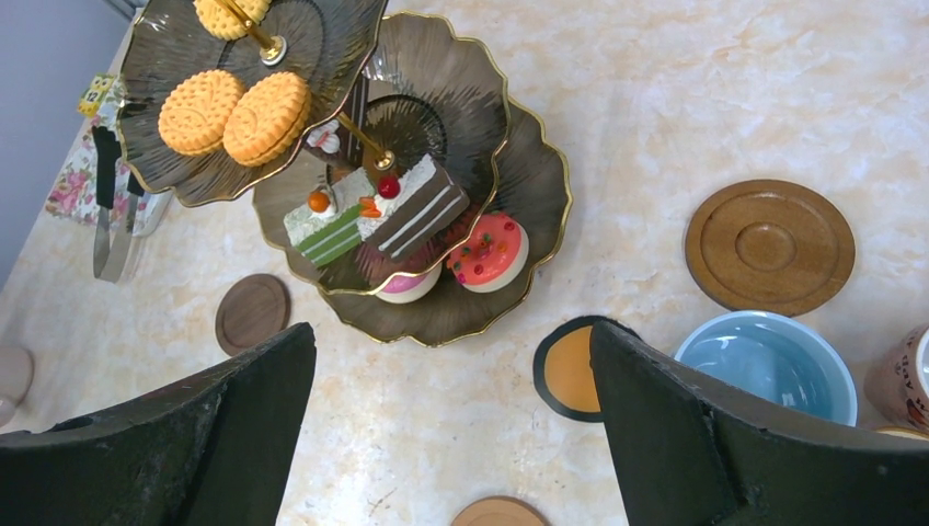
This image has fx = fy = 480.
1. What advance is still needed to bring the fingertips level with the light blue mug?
Around 8.5 cm
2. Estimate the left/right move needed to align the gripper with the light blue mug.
20.7 cm right
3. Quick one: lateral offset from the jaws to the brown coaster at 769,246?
23.3 cm right
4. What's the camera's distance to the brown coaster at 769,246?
Around 35.3 cm
